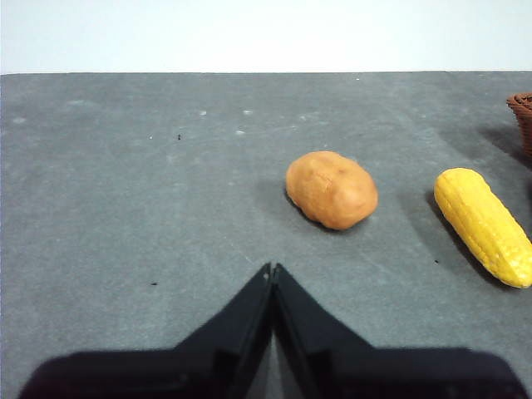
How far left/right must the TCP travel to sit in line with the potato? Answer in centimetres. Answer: right by 4.8 centimeters
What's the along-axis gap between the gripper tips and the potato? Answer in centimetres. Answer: 16.9 centimeters
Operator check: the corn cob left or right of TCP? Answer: right
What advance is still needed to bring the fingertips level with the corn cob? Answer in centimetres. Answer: 14.8 centimeters
